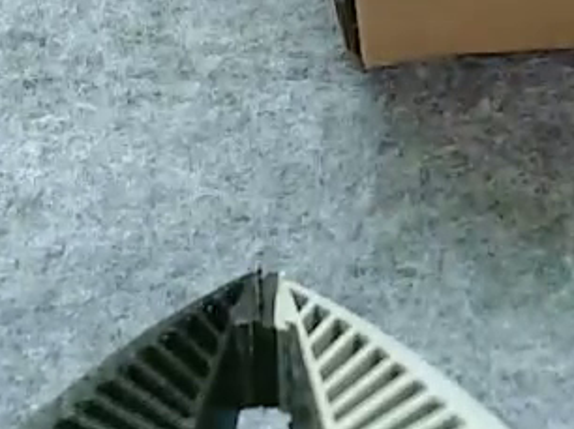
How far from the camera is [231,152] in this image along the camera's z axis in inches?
6.08

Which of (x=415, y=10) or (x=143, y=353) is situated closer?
(x=143, y=353)

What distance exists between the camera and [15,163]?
159mm

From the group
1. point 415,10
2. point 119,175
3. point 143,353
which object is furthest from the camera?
point 119,175

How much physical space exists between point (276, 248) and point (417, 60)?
0.044 metres

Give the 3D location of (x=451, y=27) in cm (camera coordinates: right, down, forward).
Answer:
(2.7, -3.1, 14.0)

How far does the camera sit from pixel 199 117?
0.158m

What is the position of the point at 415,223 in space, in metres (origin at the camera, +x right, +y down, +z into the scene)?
(0.022, 0.002, 0.146)

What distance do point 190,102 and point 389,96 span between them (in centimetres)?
3.7

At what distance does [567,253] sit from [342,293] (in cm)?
3.8

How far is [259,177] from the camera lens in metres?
0.152

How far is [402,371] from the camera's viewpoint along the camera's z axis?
0.344ft

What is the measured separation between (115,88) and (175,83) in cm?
1.2

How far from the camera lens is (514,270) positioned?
14.2 centimetres

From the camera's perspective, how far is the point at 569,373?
13.7cm

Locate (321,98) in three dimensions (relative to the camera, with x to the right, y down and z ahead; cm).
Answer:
(0.6, -2.2, 15.6)

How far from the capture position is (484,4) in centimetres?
13.3

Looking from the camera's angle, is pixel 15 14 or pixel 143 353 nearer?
pixel 143 353

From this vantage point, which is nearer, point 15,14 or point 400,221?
point 400,221

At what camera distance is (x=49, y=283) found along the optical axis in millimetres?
151

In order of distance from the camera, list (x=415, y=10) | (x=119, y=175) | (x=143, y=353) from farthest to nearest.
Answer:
(x=119, y=175) > (x=415, y=10) > (x=143, y=353)

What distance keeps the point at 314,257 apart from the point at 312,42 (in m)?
0.043
